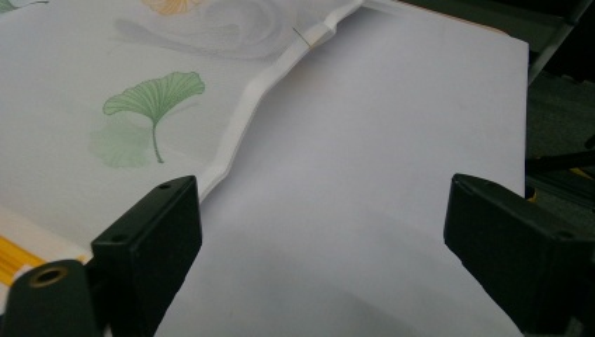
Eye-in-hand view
Input: The spot at pixel <257, 194> is how far from the camera?
(1) 223 mm
(2) 320 mm
(3) 457 mm
(4) 156 mm
Output: 4
Input: Out of the spot at pixel <333, 149> and the spot at pixel <246, 204>, which is closer in?
(1) the spot at pixel <246, 204>
(2) the spot at pixel <333, 149>
Output: 1
Input: What distance separates the spot at pixel <103, 134> from the camera?
(1) 159 mm
(2) 102 mm
Output: 1
Input: Along the viewing direction, how far away is the spot at pixel <87, 37>?
(1) 510 mm
(2) 211 mm
(3) 793 mm
(4) 328 mm
Output: 2
Input: Quick one: depth of the spot at pixel <261, 145>?
(1) 83 mm
(2) 180 mm
Output: 2
Input: Find the distance between the spot at pixel <257, 260> and the camera.
(1) 133 mm
(2) 193 mm
Output: 1
Input: Distance between the spot at pixel <257, 260> and the spot at pixel <87, 37> please
(1) 282 mm
(2) 199 mm
(3) 563 mm
(4) 398 mm
Output: 2
